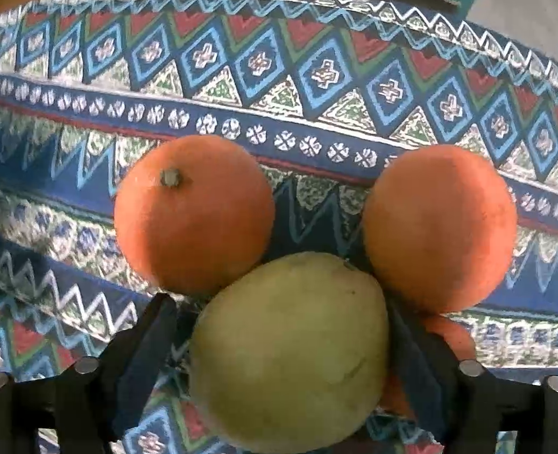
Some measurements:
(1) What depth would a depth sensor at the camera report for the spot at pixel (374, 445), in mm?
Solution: Approx. 125 mm.
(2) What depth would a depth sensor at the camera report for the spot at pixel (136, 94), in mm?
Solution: Approx. 167 mm.
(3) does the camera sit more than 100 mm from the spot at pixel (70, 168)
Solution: Yes.
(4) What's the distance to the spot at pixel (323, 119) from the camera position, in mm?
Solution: Approx. 162 mm.
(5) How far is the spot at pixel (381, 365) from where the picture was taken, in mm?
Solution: Approx. 89 mm.
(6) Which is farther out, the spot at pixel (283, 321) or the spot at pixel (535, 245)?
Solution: The spot at pixel (535, 245).
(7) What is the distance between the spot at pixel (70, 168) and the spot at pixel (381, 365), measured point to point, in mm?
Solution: Approx. 178 mm.
